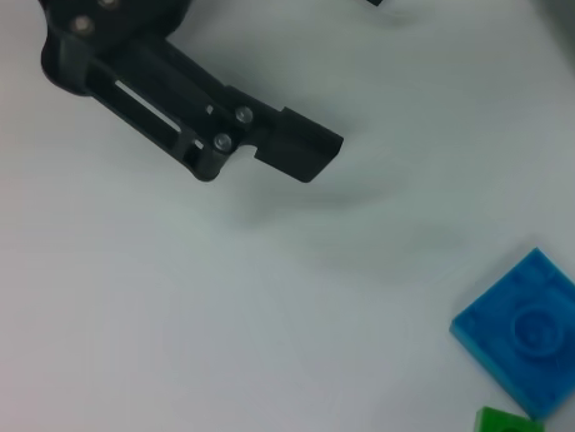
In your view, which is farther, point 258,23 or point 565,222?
point 258,23

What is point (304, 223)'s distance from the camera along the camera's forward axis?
8.77 inches

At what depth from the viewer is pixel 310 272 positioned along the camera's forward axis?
0.22 m

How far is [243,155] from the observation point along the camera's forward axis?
0.23m

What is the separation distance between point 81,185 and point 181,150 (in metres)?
0.07

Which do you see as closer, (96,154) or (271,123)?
(271,123)

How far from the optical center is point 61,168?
237mm

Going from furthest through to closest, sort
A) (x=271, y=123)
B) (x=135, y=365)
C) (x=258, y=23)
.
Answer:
(x=258, y=23) → (x=135, y=365) → (x=271, y=123)

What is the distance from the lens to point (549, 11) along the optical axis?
23.1 centimetres

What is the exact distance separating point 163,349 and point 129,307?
0.053ft

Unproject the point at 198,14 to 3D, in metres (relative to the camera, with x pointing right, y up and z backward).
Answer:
(-0.030, 0.068, -0.255)

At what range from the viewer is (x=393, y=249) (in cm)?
21.7

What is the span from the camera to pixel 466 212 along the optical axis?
22.0 cm

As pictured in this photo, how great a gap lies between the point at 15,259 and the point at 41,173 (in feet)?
0.09

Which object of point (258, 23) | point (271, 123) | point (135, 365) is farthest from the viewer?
point (258, 23)

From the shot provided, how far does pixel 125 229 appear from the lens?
227mm

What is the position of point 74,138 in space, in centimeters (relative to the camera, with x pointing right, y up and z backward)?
(-6.6, 2.4, -24.0)

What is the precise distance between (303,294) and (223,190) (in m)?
0.04

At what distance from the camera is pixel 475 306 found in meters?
0.20

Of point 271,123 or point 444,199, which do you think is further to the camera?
point 444,199

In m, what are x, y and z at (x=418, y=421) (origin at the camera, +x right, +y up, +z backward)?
(0.034, -0.054, -0.199)

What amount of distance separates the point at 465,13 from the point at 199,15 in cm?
8.9

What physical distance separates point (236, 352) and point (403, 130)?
8.4 cm
